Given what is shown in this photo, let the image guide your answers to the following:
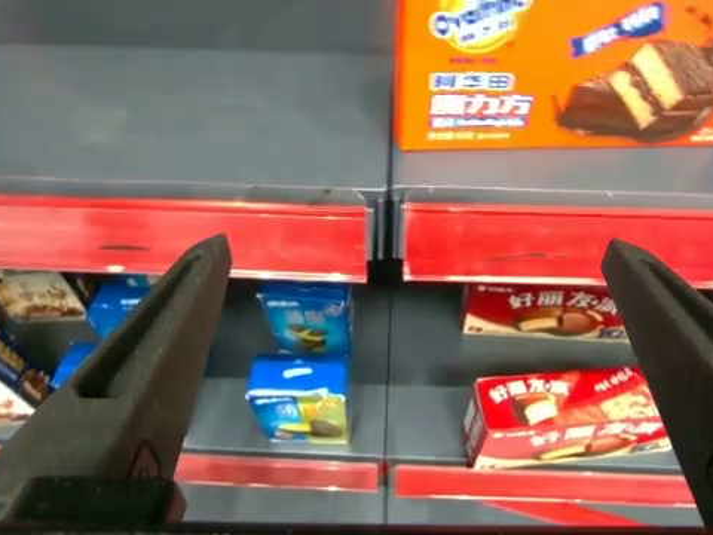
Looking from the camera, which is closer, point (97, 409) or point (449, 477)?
point (97, 409)

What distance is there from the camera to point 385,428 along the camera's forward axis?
0.58m

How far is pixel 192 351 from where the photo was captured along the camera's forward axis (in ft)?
0.32

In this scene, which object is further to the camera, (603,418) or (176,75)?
(603,418)

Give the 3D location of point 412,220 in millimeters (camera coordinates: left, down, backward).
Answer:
(-28, -23, -239)

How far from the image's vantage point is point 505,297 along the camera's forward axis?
0.58 m

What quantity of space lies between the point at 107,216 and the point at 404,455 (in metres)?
0.44

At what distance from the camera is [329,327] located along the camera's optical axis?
0.59 m

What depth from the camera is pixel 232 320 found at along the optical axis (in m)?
0.67

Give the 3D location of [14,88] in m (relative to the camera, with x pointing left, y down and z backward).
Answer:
(0.217, -0.114, -0.320)

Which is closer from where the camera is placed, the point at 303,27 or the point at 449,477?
the point at 303,27

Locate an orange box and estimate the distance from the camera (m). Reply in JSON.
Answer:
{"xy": [583, 67], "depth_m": 0.221}

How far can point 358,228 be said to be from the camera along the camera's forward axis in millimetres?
246

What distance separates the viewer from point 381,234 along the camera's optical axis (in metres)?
0.25

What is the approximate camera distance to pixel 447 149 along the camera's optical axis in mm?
261

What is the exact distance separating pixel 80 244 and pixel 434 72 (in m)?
0.20

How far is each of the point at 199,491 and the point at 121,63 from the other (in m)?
0.48

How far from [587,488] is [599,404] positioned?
0.13 metres
